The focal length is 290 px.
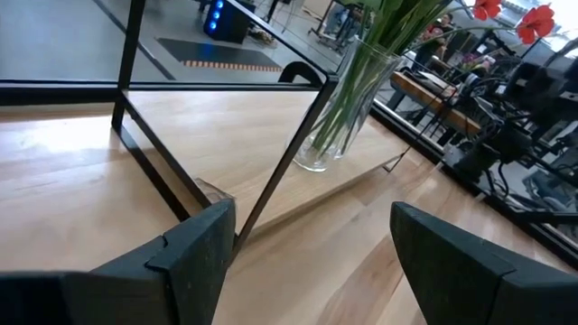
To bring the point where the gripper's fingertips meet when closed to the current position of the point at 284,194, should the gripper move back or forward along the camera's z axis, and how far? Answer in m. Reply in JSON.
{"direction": "forward", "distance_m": 0.182}

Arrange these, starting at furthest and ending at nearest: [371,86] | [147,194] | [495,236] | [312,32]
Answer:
[312,32]
[495,236]
[371,86]
[147,194]

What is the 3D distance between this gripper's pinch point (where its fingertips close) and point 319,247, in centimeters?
22.0

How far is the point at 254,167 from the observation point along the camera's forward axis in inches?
12.12

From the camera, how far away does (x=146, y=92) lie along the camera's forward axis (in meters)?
0.318

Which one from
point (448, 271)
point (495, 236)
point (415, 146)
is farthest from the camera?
point (415, 146)

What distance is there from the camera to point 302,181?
321 mm

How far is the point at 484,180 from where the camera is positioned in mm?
668

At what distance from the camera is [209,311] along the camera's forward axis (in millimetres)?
83

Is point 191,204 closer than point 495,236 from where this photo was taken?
Yes

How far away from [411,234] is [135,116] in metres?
0.282

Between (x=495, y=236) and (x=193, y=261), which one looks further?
(x=495, y=236)

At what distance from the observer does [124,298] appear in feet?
0.147

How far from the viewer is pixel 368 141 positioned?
494 millimetres

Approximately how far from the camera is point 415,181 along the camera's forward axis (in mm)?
569

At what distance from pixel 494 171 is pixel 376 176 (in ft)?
1.225

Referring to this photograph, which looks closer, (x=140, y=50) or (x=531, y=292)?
(x=531, y=292)

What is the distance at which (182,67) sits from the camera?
2.547 m

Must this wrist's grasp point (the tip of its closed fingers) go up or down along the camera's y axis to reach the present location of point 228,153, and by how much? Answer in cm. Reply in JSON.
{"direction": "up", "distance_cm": 3.2}

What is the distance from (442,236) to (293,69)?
662mm

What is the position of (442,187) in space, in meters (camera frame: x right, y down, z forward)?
(0.315, 0.046, 0.603)

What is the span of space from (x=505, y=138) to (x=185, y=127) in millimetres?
635

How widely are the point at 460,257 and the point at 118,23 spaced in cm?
341.0

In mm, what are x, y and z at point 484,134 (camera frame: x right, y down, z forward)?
(422, -65, 632)

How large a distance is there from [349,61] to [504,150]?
52.0 centimetres

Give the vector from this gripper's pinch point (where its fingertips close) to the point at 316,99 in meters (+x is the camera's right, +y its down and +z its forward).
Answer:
(0.004, -0.054, 0.049)

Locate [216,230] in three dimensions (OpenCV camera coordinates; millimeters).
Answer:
(-21, 19, 84)
